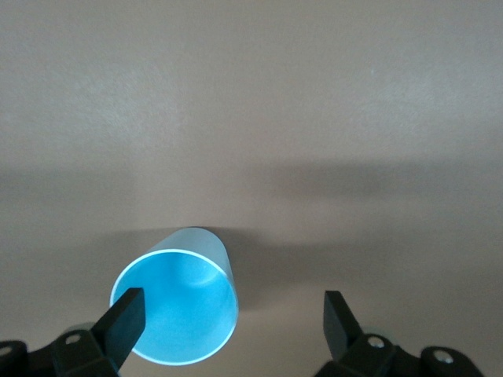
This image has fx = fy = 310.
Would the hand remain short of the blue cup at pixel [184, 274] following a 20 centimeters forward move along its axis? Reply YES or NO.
NO.
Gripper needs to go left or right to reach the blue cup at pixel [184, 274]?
left
